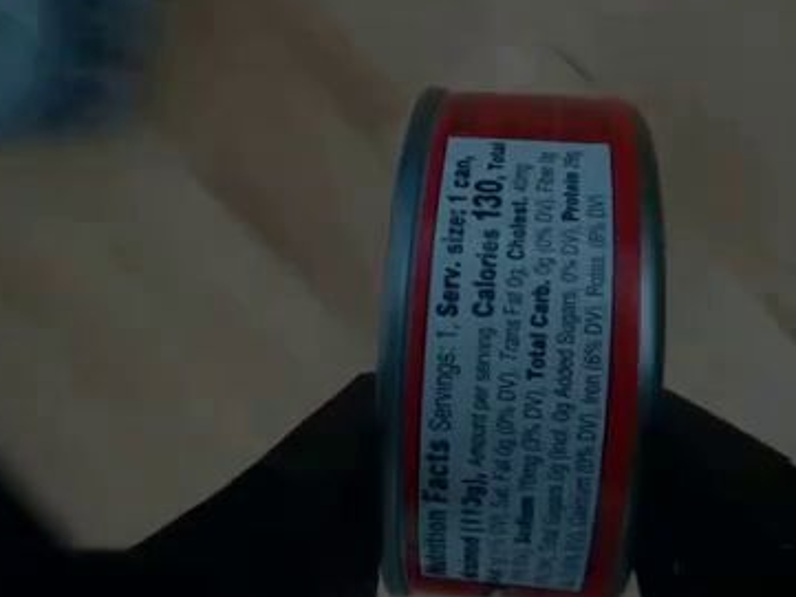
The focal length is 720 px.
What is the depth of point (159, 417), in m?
0.246
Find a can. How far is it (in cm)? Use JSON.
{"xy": [525, 276], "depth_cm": 7.9}
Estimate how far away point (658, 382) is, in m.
0.080
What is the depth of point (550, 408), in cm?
7.9
